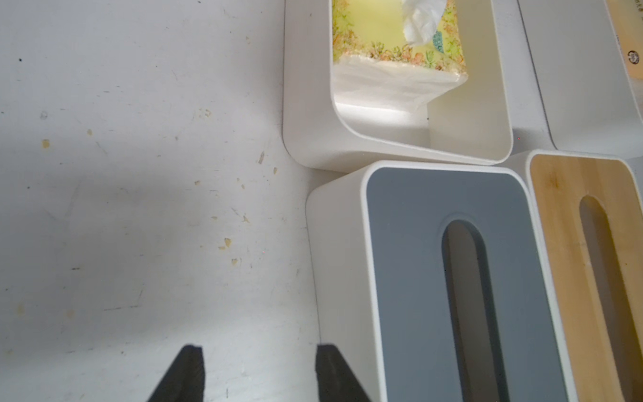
depth at the bamboo-lidded box at (x=562, y=204) - 23.0cm
depth at the grey-lidded box at (x=404, y=243) - 15.9cm
depth at the surface at (x=306, y=102) - 17.4cm
